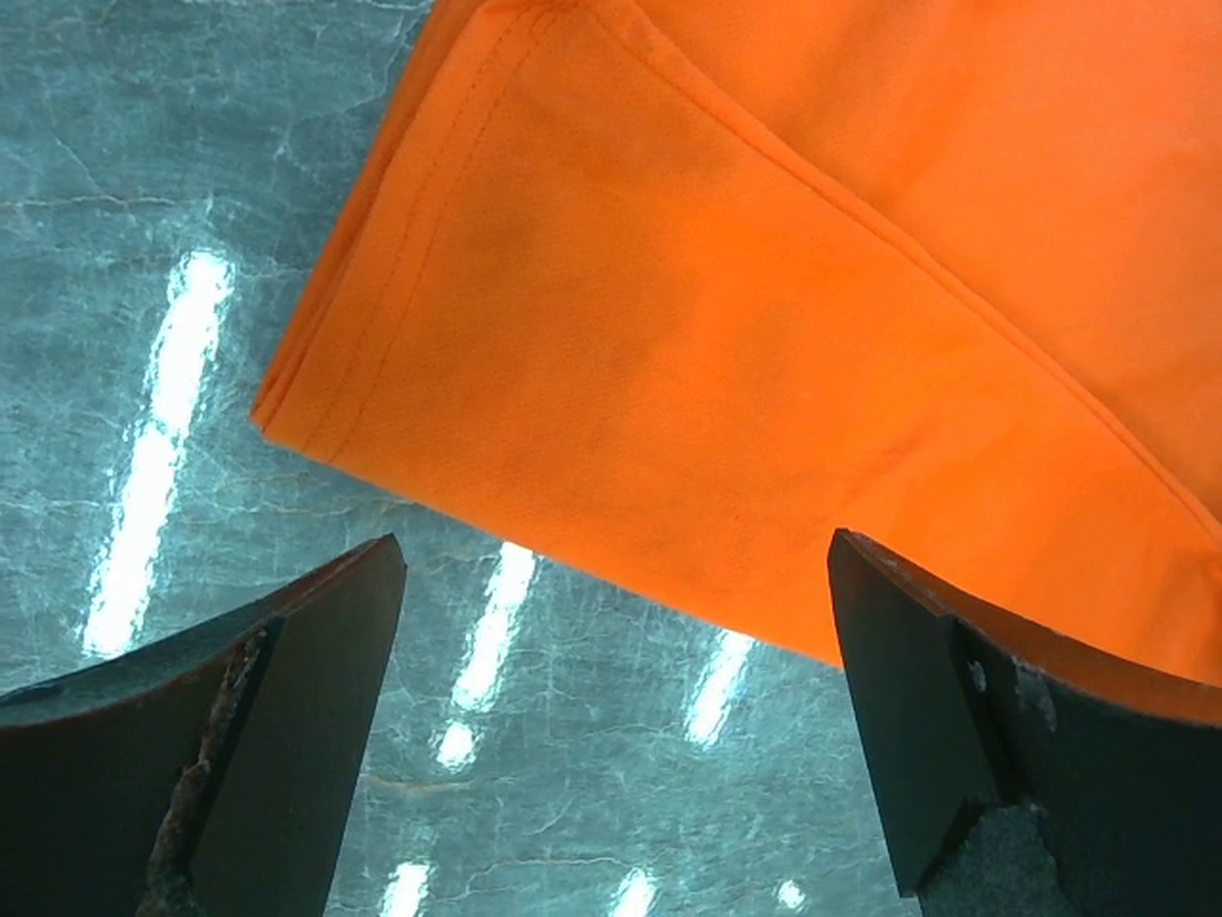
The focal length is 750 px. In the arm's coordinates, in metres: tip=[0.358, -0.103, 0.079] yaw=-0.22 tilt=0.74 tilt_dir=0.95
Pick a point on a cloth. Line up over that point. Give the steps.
Cloth: at (690, 287)
Where the gripper would land: (538, 483)
Gap right in the image ≈ 0.044 m
Gap up in the image ≈ 0.053 m
Image right, in the arm's axes = (cos(yaw), sin(yaw)) = (cos(-0.22), sin(-0.22)) = (0.976, -0.218)
Image up, in the arm's axes = (-sin(yaw), cos(yaw)) = (0.218, 0.976)
Move = gap right × image right + gap up × image up = 0.044 × (0.976, -0.218) + 0.053 × (0.218, 0.976) = (0.054, 0.042) m
New position = tip + move = (0.358, -0.103) + (0.054, 0.042) = (0.412, -0.061) m
Distance to move = √(0.054² + 0.042²) = 0.068 m
Already lined up (within 0.02 m)? 0.068 ≥ 0.02, so no
